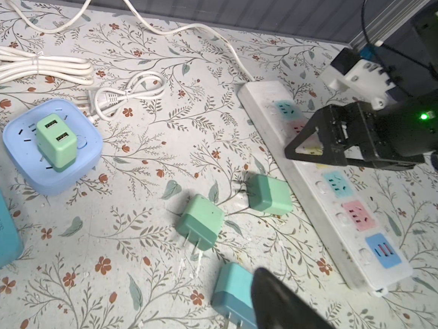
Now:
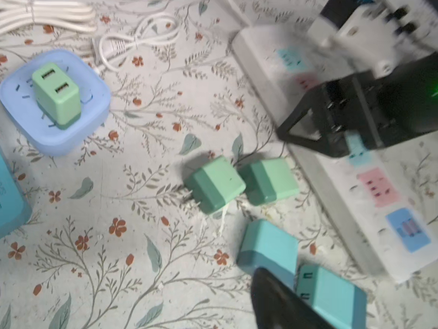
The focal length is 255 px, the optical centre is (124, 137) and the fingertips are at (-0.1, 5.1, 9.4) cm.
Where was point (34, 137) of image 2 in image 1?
[32, 177]
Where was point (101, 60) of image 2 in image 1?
[95, 109]
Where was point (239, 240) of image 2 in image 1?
[214, 281]
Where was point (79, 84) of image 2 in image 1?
[76, 131]
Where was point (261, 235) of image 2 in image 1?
[232, 277]
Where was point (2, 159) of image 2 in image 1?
[1, 196]
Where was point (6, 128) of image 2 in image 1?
[6, 167]
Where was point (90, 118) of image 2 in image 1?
[84, 162]
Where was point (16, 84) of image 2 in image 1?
[19, 128]
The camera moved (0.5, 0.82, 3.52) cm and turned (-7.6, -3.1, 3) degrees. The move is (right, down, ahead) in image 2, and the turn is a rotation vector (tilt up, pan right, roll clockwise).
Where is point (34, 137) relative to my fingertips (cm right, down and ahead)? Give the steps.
Match in image 1: (32, 177)
Lens distortion: small
With the camera's turn undone = (32, 177) rotated by (7.6, 3.1, -3) degrees = (50, 147)
Disparity in x = 50 - 34 = 16 px
Pixels from centre = 50 - 124 = -74 px
Depth = (focal length × move right - pixels from centre × move ahead) / disparity = (255 × 0.5 - (-74) × 3.52) / 16 = (127.5 - (-260.48)) / 16 = 387.98 / 16 = 24.2 cm
Right of the camera = (x - centre x) × depth / focal length = (34 - 124) × 24.2 / 255 = -8.5 cm
Down from the camera = (y - centre y) × depth / focal length = (137 - 137) × 24.2 / 255 = 0.0 cm
Offset = (right, down, depth) - fingertips = (-8.5, 0.0, 24.2) - (-0.1, 5.1, 9.4) = (-8.4, -5.1, 14.8) cm
If I closed now, would that point be between the fingertips? no
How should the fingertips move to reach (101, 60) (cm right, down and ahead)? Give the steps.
Match in image 1: (95, 109)
Lens distortion: small, but non-square pixels can throw off triangulation
Estimated depth ≈ 31.9 cm
Right of the camera ≈ -2.9 cm
Down from the camera ≈ -9.1 cm
Offset = (right, down, depth) - fingertips = (-2.9, -9.1, 31.9) - (-0.1, 5.1, 9.4) = (-2.8, -14.2, 22.5) cm
If I closed now, would that point be between the fingertips? no
